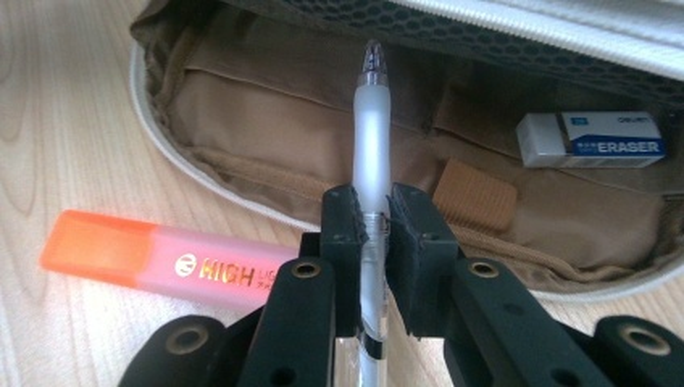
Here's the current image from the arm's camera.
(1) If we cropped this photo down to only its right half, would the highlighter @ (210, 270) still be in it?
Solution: No
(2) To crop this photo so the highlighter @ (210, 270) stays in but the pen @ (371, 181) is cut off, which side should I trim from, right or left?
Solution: Right
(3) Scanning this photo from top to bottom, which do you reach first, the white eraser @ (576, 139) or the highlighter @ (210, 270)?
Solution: The white eraser
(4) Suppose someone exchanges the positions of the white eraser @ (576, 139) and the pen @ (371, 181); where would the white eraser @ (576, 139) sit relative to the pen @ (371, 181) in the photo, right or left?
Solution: Left
